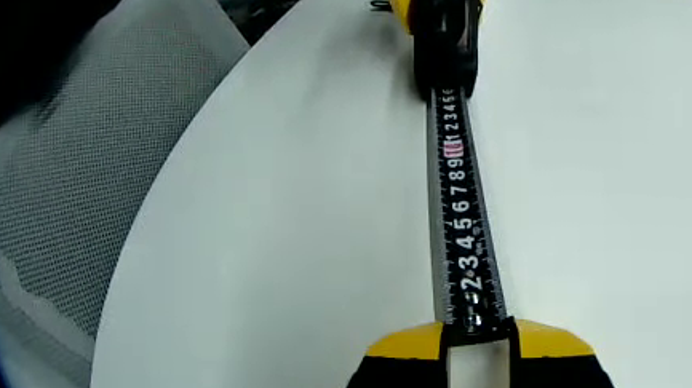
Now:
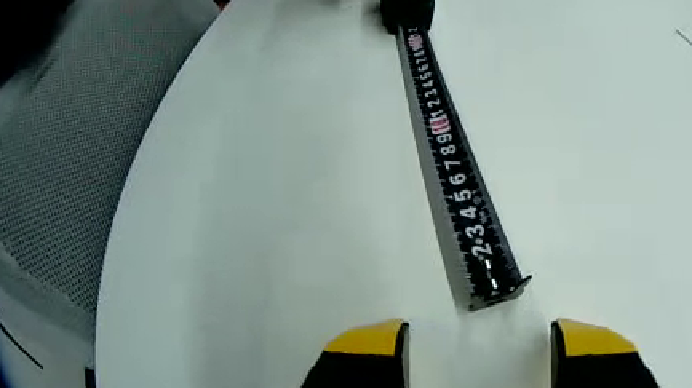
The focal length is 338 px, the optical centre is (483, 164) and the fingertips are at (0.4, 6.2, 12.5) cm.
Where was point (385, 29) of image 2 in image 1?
[420, 89]
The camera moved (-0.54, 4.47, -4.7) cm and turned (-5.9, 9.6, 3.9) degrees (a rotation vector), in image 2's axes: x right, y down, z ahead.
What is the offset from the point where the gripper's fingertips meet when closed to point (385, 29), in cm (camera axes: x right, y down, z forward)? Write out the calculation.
Match in image 1: (420, 89)
Lens distortion: too large to triangulate
Depth ≈ 27.6 cm
Right of the camera ≈ -8.7 cm
Down from the camera ≈ -12.0 cm
Offset = (right, down, depth) - fingertips = (-8.7, -12.0, 27.6) - (0.4, 6.2, 12.5) = (-9.1, -18.2, 15.1) cm
Between the fingers? no
